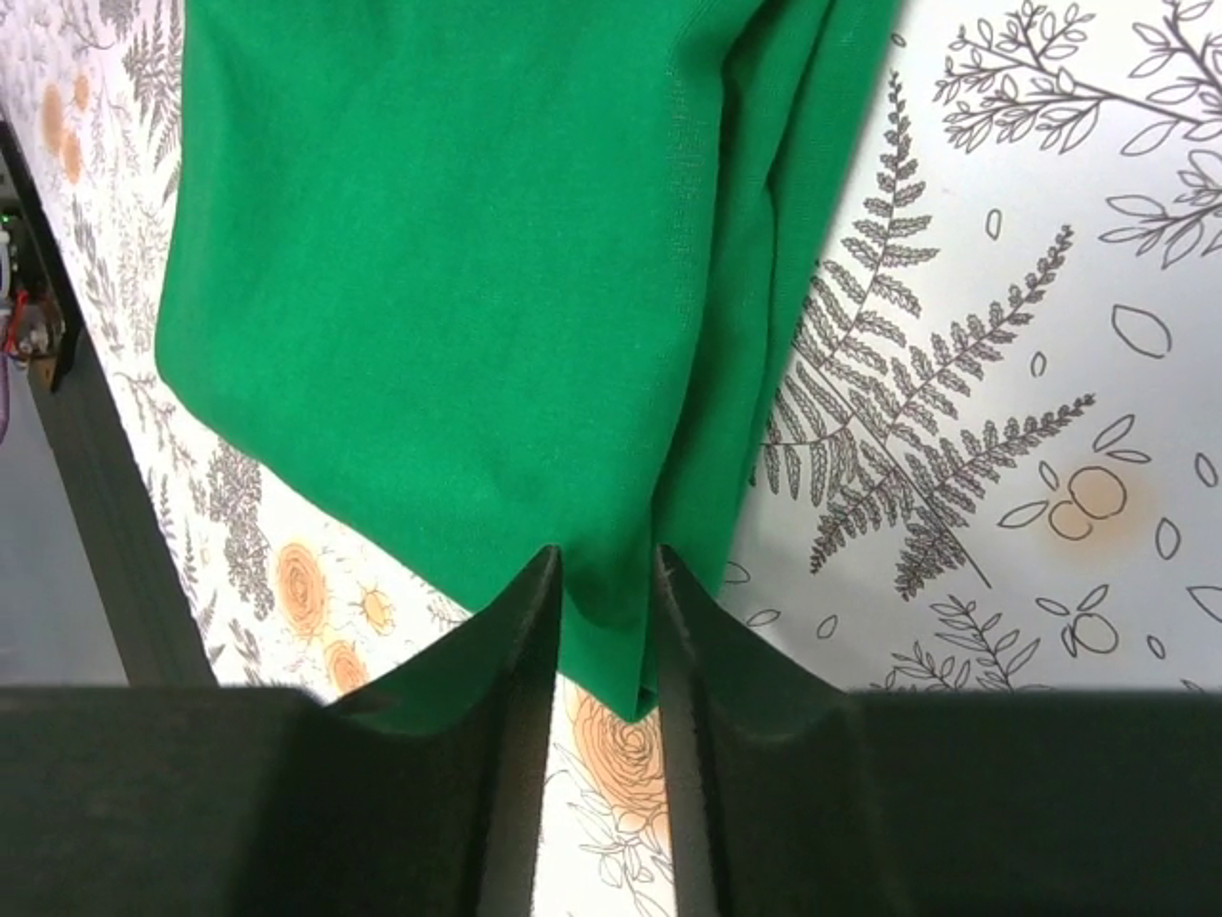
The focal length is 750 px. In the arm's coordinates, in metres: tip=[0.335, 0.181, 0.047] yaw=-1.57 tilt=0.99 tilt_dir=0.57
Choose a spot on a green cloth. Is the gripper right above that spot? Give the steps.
Green cloth: at (493, 249)
Where the gripper would land: (634, 555)
Error right in the image: about -0.047 m
Error up in the image: about 0.069 m
Image right, in the arm's axes = (cos(yaw), sin(yaw)) = (cos(-1.57), sin(-1.57)) = (0.001, -1.000)
Image up, in the arm's axes = (-sin(yaw), cos(yaw)) = (1.000, 0.001)
Move = error right * image right + error up * image up = -0.047 * (0.001, -1.000) + 0.069 * (1.000, 0.001) = (0.069, 0.047) m
Goal = tip + move = (0.335, 0.181) + (0.069, 0.047) = (0.404, 0.228) m
Length of the move = sqrt(0.069^2 + 0.047^2) = 0.083 m
Lined up (within 0.02 m)? 0.083 >= 0.02, so no
